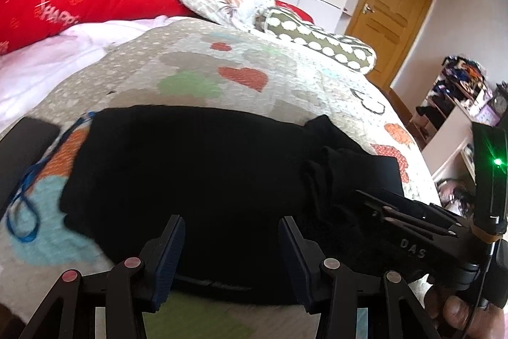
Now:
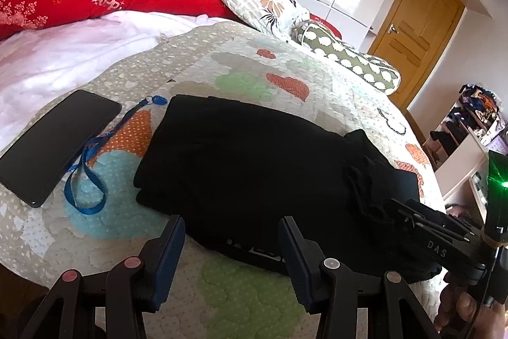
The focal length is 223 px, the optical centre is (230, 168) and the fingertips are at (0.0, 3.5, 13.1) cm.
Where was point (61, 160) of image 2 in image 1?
[6, 191]
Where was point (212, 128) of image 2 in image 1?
[130, 141]
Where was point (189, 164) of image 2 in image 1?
[103, 185]
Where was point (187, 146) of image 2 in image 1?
[103, 165]
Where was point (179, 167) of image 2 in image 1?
[93, 189]
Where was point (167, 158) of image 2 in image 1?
[84, 181]
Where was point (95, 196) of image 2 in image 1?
[30, 224]
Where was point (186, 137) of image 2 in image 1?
[103, 155]
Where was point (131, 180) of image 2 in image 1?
[58, 205]
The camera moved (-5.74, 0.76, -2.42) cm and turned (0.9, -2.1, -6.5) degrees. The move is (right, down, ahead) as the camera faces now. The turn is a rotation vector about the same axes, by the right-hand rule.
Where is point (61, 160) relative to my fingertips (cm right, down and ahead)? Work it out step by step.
In image 1: (6, 191)
Lens distortion: too large to triangulate
Depth by eye ≈ 15.9 cm
Right of the camera ≈ -15.3 cm
Down from the camera ≈ -0.7 cm
From the fingertips = (right, down, depth) - fingertips = (-15.3, -0.7, 15.9) - (0.0, 3.5, 13.1) = (-15.3, -4.2, 2.8) cm
Between the fingers? no
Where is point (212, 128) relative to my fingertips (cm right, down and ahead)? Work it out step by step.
In image 1: (130, 141)
Lens distortion: too large to triangulate
Depth by eye ≈ 19.9 cm
Right of the camera = (x - centre x) * depth / focal length = (212 - 230) * 19.9 / 223 = -1.6 cm
Down from the camera = (y - centre y) * depth / focal length = (128 - 168) * 19.9 / 223 = -3.6 cm
From the fingertips = (right, down, depth) - fingertips = (-1.6, -3.6, 19.9) - (0.0, 3.5, 13.1) = (-1.6, -7.1, 6.8) cm
Between the fingers? no
